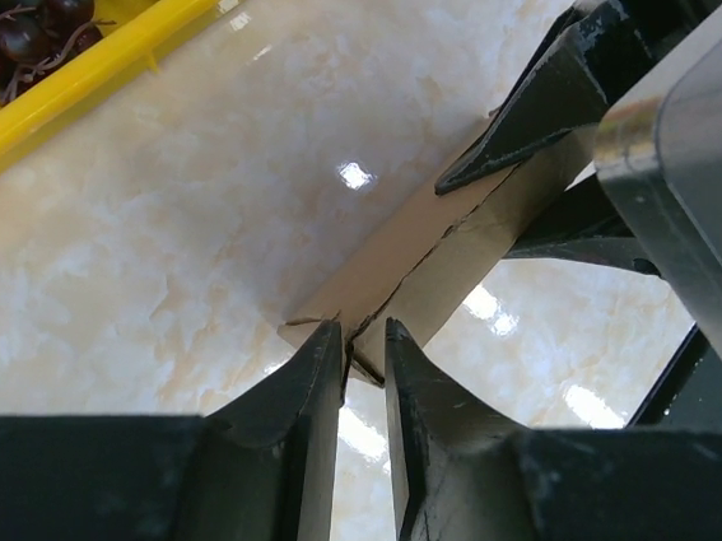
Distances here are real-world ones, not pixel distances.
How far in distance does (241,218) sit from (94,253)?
0.084 m

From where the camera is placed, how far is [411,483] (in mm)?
60

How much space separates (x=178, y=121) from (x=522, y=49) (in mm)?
244

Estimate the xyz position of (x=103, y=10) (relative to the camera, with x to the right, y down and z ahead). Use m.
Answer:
(-0.146, -0.147, 0.277)

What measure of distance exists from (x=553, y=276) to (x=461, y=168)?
0.682 feet

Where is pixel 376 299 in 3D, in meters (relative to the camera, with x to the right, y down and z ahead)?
(0.005, 0.009, 0.162)

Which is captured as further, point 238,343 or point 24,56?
point 238,343

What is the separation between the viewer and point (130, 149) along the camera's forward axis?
11.17 inches

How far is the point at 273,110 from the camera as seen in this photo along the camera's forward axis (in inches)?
12.06

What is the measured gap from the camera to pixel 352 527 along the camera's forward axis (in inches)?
12.36

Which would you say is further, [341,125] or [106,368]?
[341,125]

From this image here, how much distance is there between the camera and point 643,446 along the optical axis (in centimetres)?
3.3

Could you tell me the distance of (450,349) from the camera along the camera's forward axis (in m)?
0.334

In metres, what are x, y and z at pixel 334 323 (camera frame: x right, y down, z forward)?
(-0.007, 0.015, 0.138)

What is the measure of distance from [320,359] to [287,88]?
0.800 feet

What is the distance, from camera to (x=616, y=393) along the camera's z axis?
37.0cm

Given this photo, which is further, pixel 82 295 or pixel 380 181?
pixel 380 181

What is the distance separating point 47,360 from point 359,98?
9.47 inches

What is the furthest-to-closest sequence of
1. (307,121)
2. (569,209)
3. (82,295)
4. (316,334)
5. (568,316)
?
(568,316) > (307,121) > (82,295) > (569,209) > (316,334)

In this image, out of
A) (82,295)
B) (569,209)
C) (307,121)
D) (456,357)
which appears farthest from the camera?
(456,357)

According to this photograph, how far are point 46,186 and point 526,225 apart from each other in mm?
253

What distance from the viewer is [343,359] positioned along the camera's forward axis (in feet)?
0.490

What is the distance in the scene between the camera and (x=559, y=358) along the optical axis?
0.357 m
